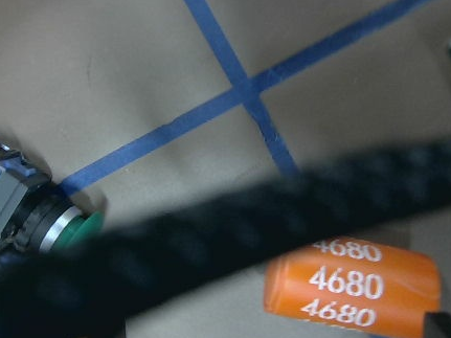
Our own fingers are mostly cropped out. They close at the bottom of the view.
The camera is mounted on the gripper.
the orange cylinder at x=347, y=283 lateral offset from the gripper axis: 0.042 m right
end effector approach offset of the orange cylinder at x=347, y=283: 0.070 m
